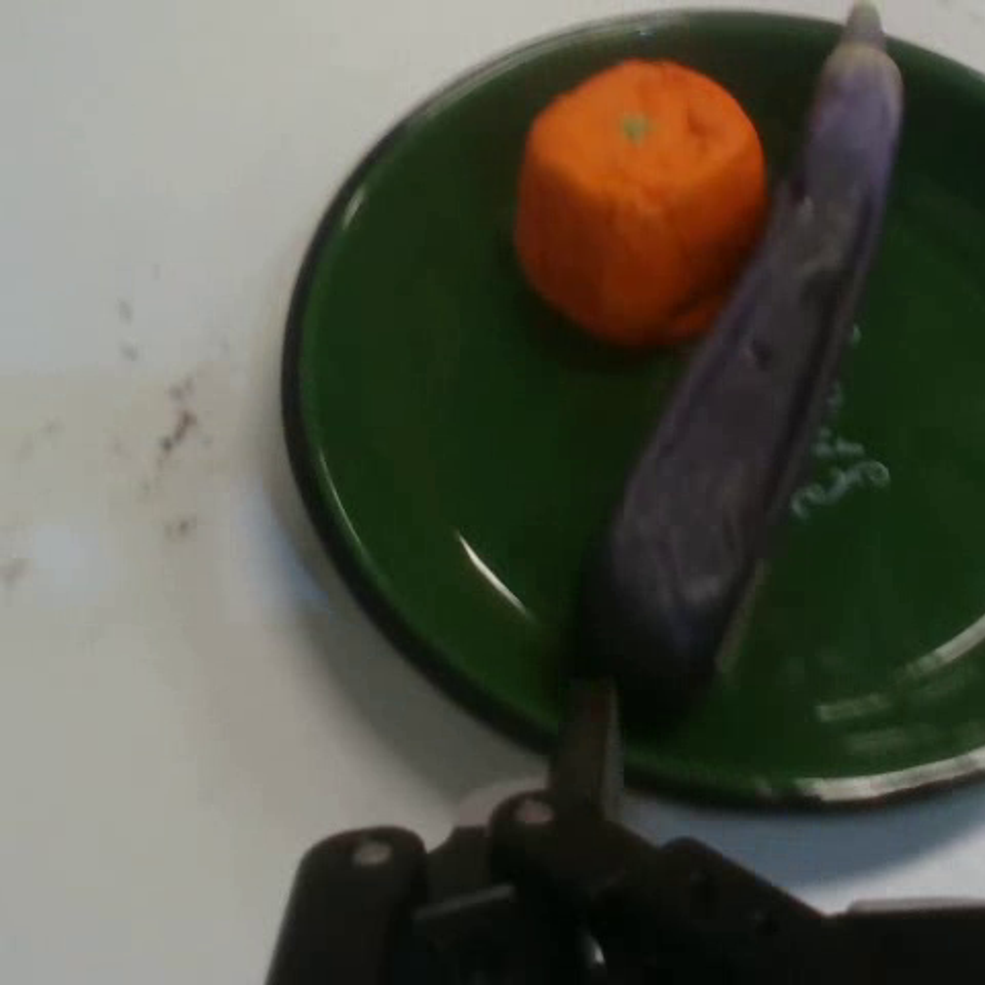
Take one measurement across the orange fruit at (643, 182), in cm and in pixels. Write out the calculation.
Actual size ≈ 6.7 cm
Edge pixels: (568, 318), (703, 74)
Size in pixels = √((703 − 568)² + (318 − 74)²) = 279 px
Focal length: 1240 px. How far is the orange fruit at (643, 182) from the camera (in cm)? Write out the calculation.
Distance from the camera = focal length × actual size ÷ size in pixels = 1240 × 6.7 ÷ 279 = 29.8 cm
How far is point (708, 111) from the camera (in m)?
0.30
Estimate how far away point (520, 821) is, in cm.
12.5
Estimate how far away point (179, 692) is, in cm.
27.1
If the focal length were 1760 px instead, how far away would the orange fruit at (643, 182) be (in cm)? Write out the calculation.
Distance from the camera = focal length × actual size ÷ size in pixels = 1760 × 6.7 ÷ 279 = 42.3 cm
